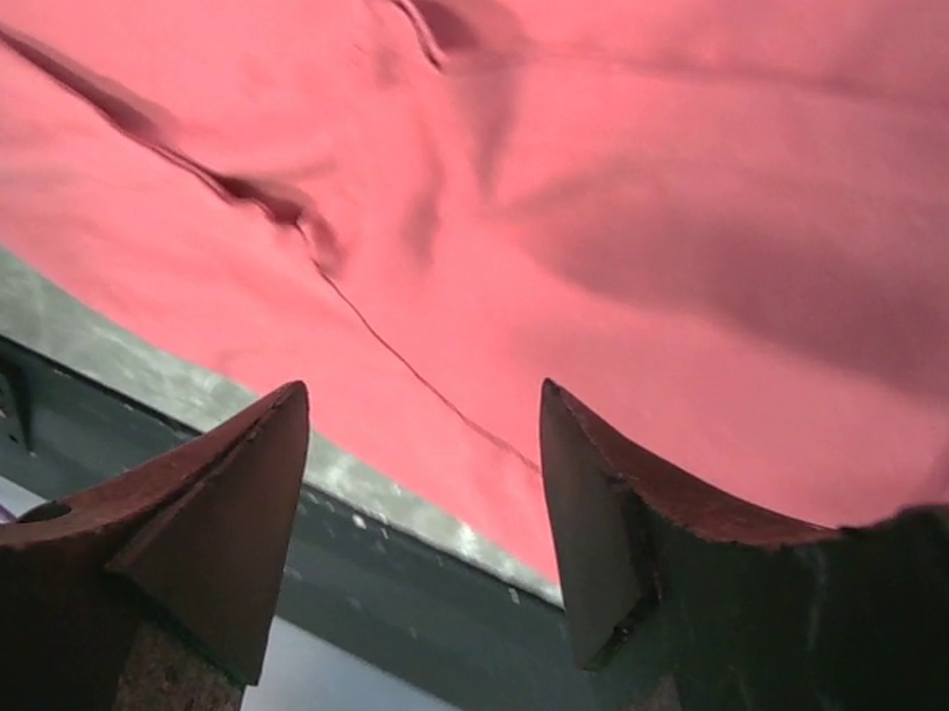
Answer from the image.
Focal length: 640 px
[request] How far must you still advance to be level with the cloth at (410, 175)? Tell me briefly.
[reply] About 0.084 meters along the axis.
